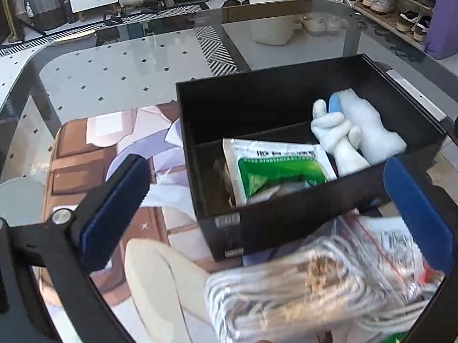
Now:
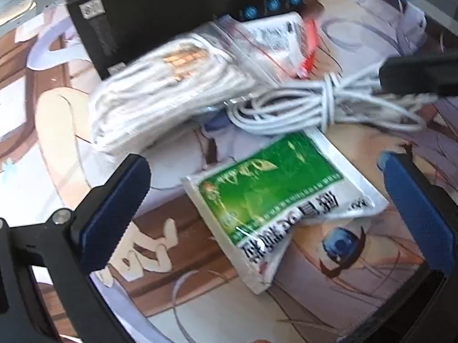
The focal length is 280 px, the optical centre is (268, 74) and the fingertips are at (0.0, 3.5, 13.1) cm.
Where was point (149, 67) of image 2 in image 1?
[282, 274]
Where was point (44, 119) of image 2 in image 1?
[138, 274]
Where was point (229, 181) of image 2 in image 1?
out of view
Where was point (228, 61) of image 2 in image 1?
[364, 280]
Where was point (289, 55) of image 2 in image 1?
[413, 271]
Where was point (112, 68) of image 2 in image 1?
[230, 252]
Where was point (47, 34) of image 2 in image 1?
[129, 151]
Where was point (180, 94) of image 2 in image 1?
[316, 311]
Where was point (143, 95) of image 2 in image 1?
[276, 304]
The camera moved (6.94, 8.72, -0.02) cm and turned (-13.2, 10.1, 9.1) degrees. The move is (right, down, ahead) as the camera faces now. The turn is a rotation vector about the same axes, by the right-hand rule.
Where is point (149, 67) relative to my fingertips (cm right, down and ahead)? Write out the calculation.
Same point in image 1: (282, 274)
Lens distortion: too large to triangulate
Estimated depth ≈ 15.9 cm
Right of the camera ≈ -7.2 cm
Down from the camera ≈ -0.4 cm
Offset = (right, down, depth) - fingertips = (-7.2, -0.4, 15.9) - (0.0, 3.5, 13.1) = (-7.2, -3.9, 2.8) cm
Between the fingers? no
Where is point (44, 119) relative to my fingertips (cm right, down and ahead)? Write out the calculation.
Same point in image 1: (138, 274)
Lens distortion: too large to triangulate
Estimated depth ≈ 15.7 cm
Right of the camera ≈ -16.6 cm
Down from the camera ≈ 3.3 cm
Offset = (right, down, depth) - fingertips = (-16.6, 3.3, 15.7) - (0.0, 3.5, 13.1) = (-16.6, -0.2, 2.6) cm
Between the fingers? no
